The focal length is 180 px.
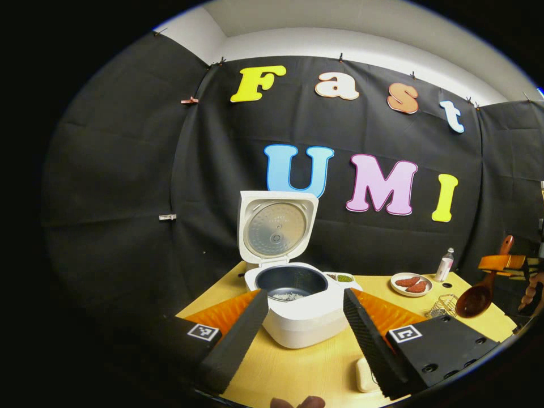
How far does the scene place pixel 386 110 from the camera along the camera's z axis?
675mm

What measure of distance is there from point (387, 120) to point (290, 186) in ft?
2.071

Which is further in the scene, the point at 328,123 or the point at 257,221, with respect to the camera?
the point at 328,123

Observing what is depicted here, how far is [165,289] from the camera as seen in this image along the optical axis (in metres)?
0.758

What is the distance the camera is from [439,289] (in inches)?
17.21

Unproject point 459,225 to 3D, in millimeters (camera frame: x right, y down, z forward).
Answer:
(1065, 141, 613)

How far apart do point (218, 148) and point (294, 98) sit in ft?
1.583

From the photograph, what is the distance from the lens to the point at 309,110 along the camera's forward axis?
0.768 meters

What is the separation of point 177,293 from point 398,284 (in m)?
1.147

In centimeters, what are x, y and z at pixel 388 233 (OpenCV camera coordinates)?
(55.3, 16.1, 72.9)

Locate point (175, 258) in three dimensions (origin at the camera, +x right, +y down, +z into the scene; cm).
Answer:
(-55.9, 33.6, 87.9)

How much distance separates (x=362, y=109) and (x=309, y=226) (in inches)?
28.16

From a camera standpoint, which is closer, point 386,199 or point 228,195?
point 386,199

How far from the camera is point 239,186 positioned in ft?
2.828

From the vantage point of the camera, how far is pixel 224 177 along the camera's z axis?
0.872 metres

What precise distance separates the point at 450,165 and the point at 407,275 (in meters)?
0.726

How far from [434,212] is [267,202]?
0.860 m

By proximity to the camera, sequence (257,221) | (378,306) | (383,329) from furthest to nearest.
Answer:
(257,221) > (378,306) > (383,329)

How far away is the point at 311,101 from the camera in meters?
0.761

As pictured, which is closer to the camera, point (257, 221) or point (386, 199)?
point (257, 221)

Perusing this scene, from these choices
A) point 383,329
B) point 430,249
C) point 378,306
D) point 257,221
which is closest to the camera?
point 383,329

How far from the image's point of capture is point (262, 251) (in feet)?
1.720

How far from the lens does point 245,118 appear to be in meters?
0.834
